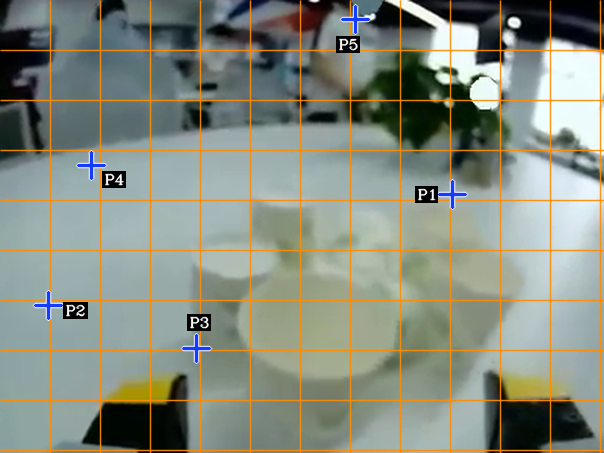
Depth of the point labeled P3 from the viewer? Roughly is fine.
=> 22 cm
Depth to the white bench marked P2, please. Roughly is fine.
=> 24 cm
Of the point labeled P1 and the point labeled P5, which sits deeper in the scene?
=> The point labeled P5
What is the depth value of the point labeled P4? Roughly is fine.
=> 64 cm
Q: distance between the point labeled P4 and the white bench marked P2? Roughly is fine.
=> 52 cm
